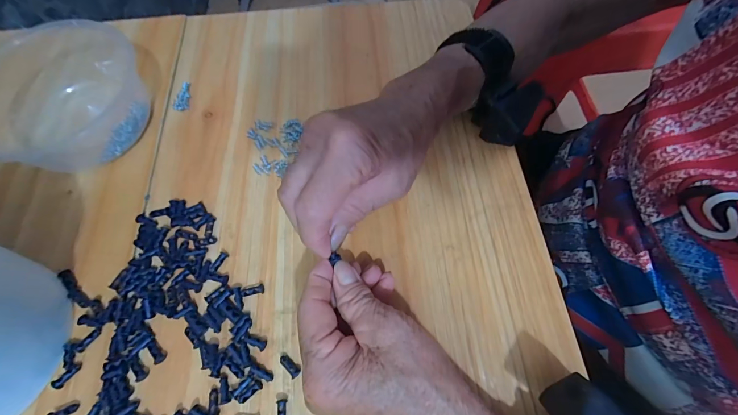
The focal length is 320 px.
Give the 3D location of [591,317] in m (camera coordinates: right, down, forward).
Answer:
(0.197, 0.098, 0.289)

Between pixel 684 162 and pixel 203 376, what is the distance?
336 mm

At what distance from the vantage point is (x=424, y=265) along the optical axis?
0.831 ft

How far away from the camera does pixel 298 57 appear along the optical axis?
35.5cm

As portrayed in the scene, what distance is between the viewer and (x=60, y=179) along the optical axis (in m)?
0.291

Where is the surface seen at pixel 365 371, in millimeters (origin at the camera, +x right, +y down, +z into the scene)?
(-2, 83, 165)

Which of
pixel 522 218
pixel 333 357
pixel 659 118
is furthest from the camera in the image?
pixel 522 218

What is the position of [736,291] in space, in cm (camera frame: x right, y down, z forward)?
(20.4, 4.7, 18.0)

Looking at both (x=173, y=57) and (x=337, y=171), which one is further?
(x=173, y=57)

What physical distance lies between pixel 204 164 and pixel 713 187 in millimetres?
361

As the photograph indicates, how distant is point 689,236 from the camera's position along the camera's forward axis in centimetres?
20.2

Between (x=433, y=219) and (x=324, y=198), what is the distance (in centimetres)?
11.9

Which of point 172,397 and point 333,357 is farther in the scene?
point 172,397

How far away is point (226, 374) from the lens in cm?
22.4

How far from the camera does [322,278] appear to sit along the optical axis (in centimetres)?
20.7

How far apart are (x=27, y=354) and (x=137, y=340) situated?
2.36 inches

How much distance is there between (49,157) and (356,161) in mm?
294

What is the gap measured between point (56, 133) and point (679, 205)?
489 millimetres

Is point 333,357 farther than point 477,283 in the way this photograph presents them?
No

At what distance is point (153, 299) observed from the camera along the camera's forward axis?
240mm

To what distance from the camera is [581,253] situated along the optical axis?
290 millimetres

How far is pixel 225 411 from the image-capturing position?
21.4 centimetres

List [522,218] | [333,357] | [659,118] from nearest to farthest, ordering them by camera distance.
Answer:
1. [333,357]
2. [659,118]
3. [522,218]
